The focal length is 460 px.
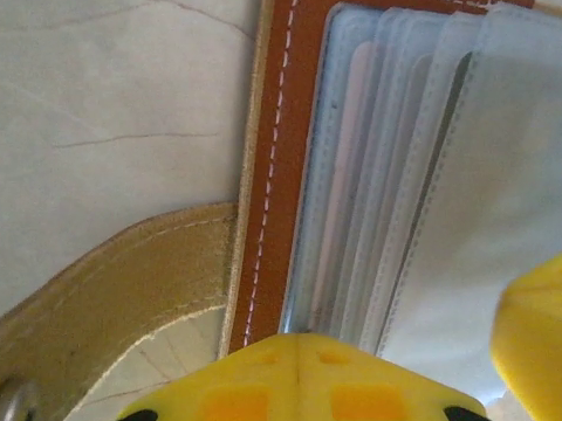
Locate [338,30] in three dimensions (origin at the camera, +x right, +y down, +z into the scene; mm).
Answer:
(9, -28, 69)

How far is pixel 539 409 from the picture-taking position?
7.4cm

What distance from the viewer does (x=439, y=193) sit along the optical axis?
0.085 metres

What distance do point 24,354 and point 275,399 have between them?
0.125ft

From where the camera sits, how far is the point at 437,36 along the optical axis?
0.069 m

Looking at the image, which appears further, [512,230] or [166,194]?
[512,230]

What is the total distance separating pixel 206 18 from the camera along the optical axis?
0.065m

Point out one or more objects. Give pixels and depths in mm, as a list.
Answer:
- pale marbled table (80, 56): 60 mm
- thin pale credit cards (358, 172): 79 mm
- small reddish-brown leather card holder (279, 137): 74 mm

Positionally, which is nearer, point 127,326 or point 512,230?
point 127,326

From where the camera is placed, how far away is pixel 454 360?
0.358 ft

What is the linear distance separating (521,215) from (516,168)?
0.044 feet

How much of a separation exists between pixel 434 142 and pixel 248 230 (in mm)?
35

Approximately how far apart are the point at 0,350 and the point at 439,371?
0.292 feet

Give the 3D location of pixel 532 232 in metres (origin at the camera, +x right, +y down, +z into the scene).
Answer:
(0.057, 0.005, 0.103)

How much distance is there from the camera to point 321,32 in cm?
6.9

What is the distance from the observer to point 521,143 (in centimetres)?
8.7

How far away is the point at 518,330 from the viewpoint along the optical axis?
0.075m
